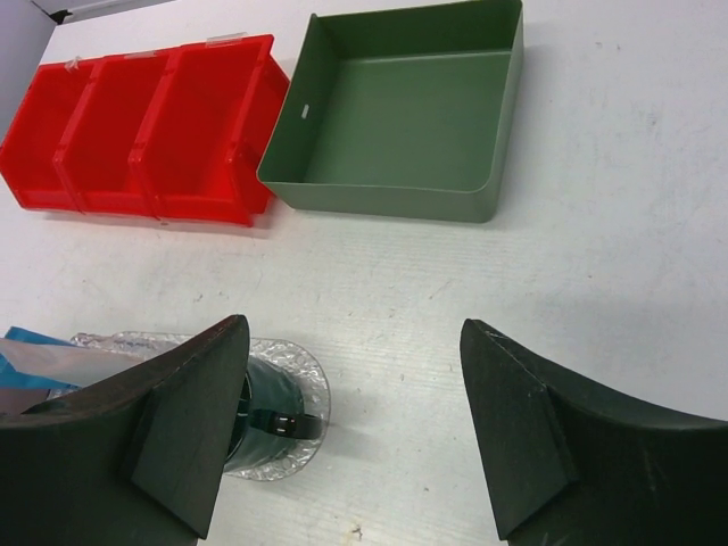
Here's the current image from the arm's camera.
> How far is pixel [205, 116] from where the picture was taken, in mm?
499 mm
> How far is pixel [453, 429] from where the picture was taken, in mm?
326 mm
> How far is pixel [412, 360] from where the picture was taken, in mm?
354 mm
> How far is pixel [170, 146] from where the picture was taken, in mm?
460 mm
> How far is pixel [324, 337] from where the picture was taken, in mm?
387 mm
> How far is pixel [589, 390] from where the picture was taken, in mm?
86 mm
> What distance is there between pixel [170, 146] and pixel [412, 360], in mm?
328 mm
